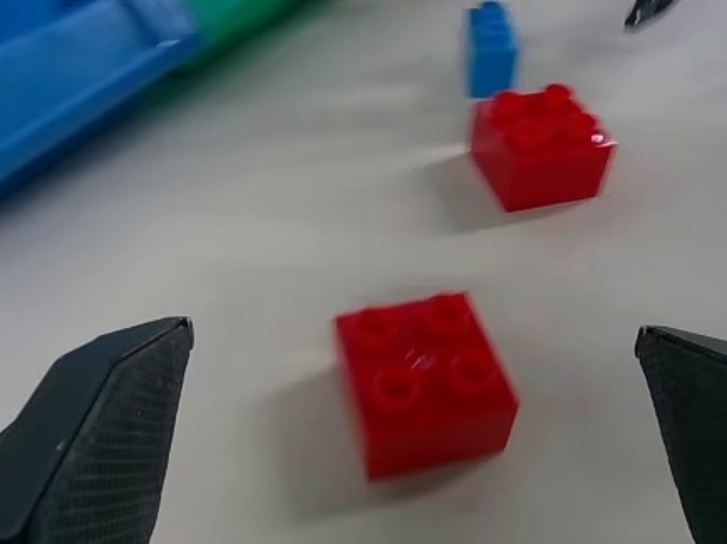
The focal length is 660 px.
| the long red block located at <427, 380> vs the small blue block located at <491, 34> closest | the long red block |
